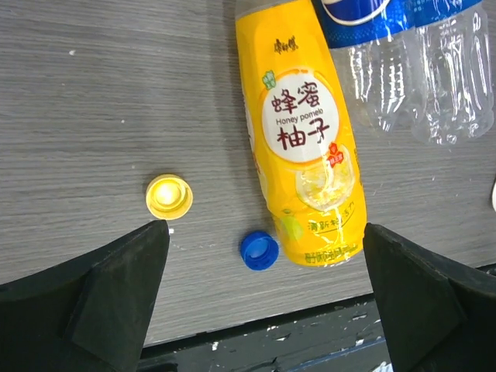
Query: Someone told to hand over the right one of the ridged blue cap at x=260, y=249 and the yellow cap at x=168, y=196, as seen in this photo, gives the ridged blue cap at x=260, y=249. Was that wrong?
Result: No
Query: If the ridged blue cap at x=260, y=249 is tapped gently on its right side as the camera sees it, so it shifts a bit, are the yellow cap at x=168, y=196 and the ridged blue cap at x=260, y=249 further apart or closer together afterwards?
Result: Closer together
